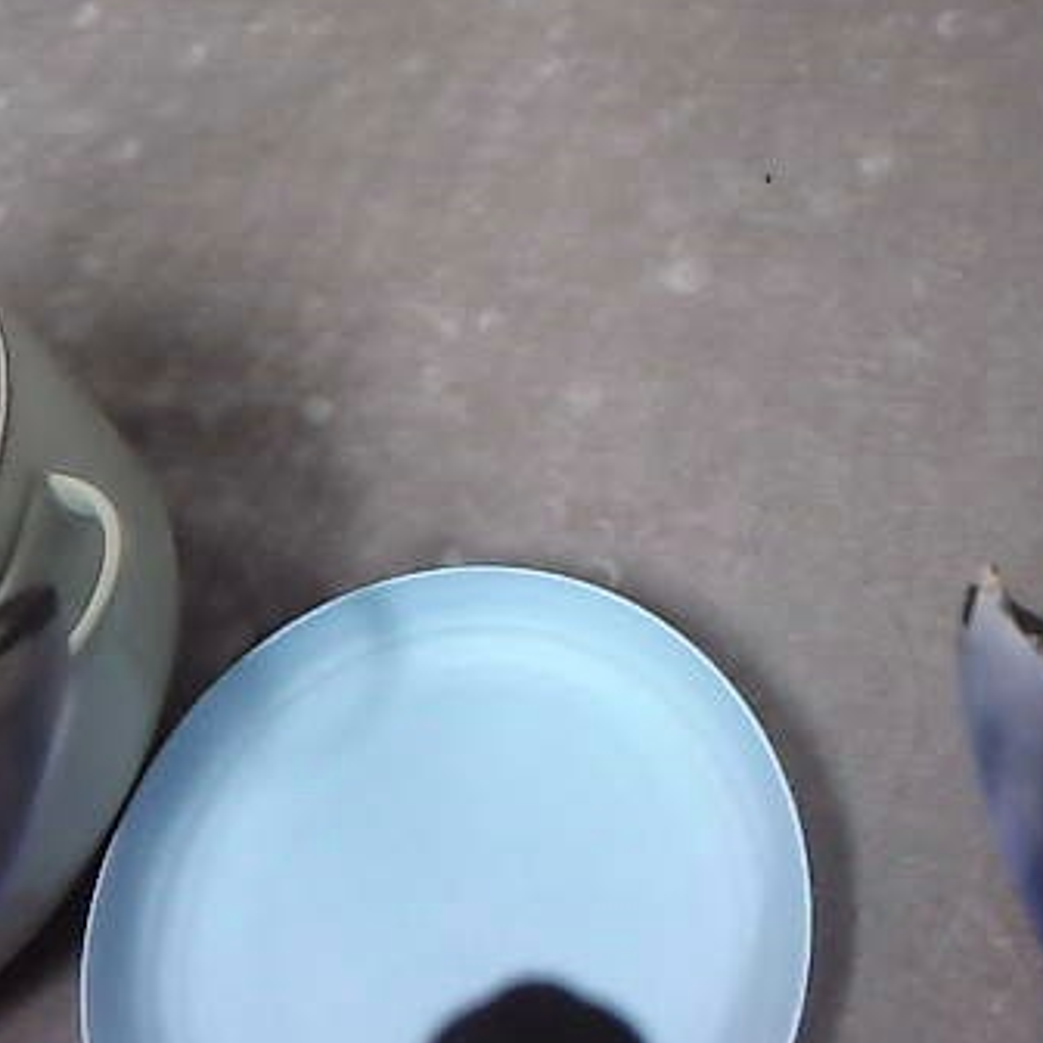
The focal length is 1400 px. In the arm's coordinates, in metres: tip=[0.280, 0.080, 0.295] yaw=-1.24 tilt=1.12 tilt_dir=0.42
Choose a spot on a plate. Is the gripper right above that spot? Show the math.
Plate: pixel (433, 852)
Where the gripper would land: below the image
Offset right in the image ≈ -0.070 m
Offset up in the image ≈ 0.097 m
Image right, in the arm's axes = (cos(yaw), sin(yaw)) = (cos(-1.24), sin(-1.24)) = (0.325, -0.946)
Image up, in the arm's axes = (-sin(yaw), cos(yaw)) = (0.946, 0.325)
Move = offset right * image right + offset up * image up = -0.070 * (0.325, -0.946) + 0.097 * (0.946, 0.325) = (0.069, 0.098) m
Target = tip + move = (0.280, 0.080) + (0.069, 0.098) = (0.349, 0.178) m
Distance to move = sqrt(0.069^2 + 0.098^2) = 0.120 m
Lined up (within 0.02 m)? 0.120 >= 0.02, so no
